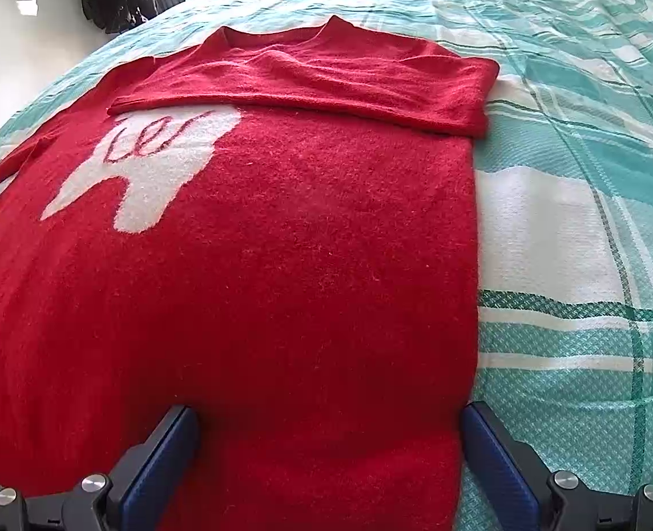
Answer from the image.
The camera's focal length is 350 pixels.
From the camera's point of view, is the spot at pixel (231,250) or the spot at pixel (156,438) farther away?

spot at pixel (231,250)

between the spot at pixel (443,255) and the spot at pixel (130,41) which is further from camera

spot at pixel (130,41)

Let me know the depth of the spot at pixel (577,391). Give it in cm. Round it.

8

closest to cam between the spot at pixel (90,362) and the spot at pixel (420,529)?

spot at pixel (420,529)

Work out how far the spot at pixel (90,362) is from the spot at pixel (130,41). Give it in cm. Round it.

79

